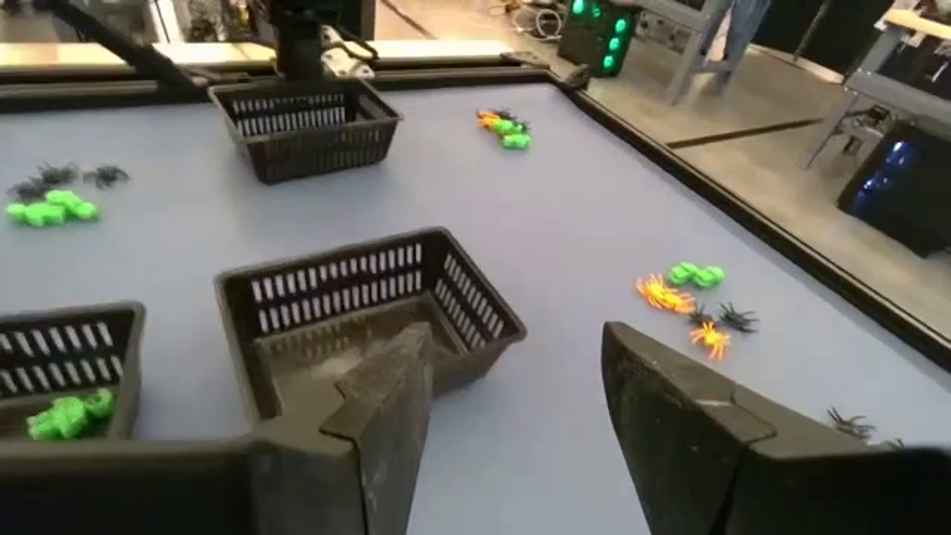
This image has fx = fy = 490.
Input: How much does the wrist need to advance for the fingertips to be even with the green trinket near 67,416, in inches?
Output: About 4.3 inches, forward only.
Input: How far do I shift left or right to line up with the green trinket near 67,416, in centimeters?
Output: It's 22.0 centimeters to the left.
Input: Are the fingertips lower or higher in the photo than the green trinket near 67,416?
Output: In the photo, the fingertips appear higher than the green trinket near 67,416.
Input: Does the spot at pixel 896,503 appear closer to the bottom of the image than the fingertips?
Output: Yes.
